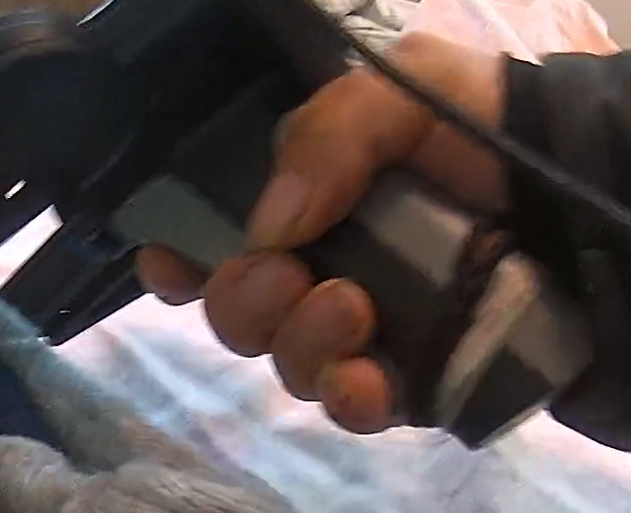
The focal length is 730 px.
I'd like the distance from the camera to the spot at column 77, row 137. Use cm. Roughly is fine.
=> 16 cm
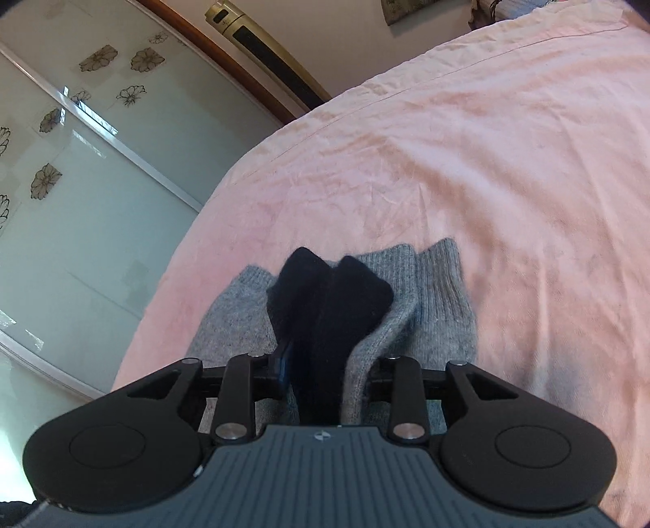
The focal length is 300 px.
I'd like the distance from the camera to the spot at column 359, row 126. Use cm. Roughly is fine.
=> 36 cm
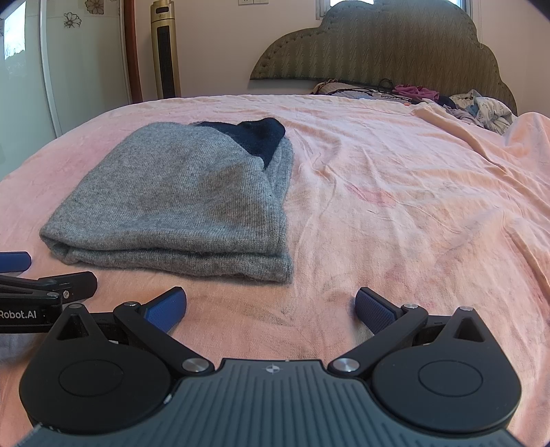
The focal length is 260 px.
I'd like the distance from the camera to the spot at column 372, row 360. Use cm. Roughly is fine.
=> 6 cm
